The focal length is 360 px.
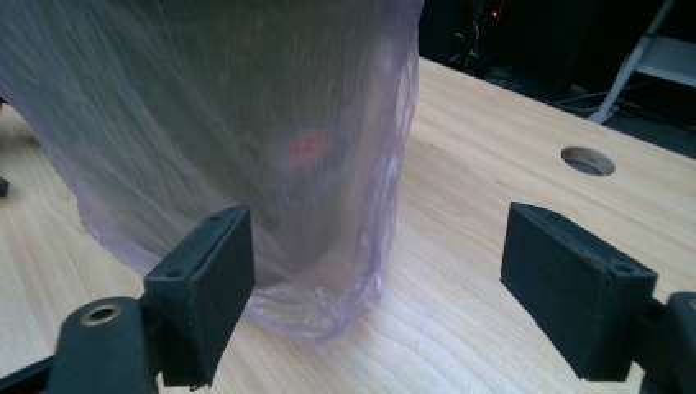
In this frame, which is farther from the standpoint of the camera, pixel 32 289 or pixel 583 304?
pixel 32 289

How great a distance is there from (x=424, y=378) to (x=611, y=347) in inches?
5.96

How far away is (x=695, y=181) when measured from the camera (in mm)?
337

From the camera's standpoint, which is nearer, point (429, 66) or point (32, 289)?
point (32, 289)

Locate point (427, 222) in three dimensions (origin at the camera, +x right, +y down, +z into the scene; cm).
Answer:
(6.4, 2.0, 28.7)

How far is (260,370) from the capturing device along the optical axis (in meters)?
0.199

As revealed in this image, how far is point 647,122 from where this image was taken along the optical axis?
1.679 meters

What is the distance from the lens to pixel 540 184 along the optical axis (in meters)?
0.325

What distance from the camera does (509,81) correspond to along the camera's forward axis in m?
1.931

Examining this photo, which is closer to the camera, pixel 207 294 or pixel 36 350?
pixel 207 294

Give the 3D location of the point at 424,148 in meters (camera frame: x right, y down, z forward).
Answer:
(0.078, -0.049, 0.362)

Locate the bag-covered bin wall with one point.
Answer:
[247,140]

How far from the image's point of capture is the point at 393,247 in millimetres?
266

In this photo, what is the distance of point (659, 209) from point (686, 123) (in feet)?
6.127

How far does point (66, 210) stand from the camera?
28.1 cm

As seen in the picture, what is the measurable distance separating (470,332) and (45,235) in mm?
307

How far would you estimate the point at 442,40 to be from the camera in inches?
60.68

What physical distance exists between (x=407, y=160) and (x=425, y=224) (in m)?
0.084
